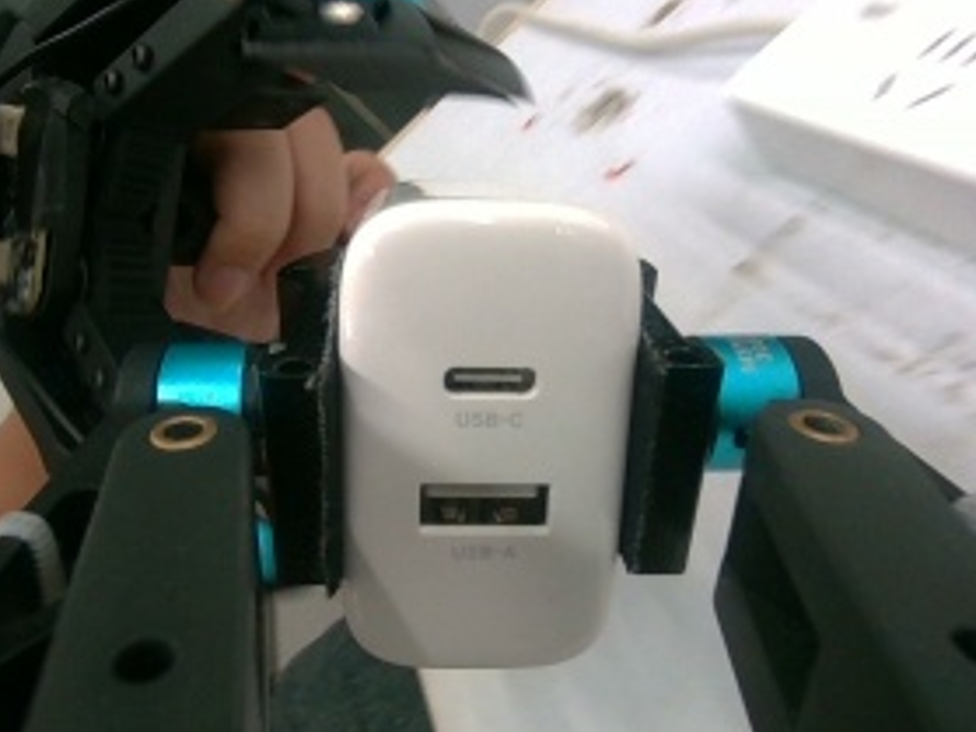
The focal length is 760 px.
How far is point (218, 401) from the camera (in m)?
0.09
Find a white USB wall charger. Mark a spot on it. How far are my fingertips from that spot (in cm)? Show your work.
Where the fingertips would meet: at (457, 393), depth ≈ 11.2 cm
White USB wall charger: at (491, 281), depth ≈ 8.8 cm
Forward = object depth − fingertip depth = 8.8 − 11.2 = -2.4 cm
Right of the fingertips ≈ 0.2 cm
Down from the fingertips ≈ -1.4 cm
Total distance = √(forward² + right² + down²) = √((-2.4)² + 0.2² + (-1.4)²) = 2.8 cm
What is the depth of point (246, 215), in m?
0.17
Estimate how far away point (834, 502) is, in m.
0.07
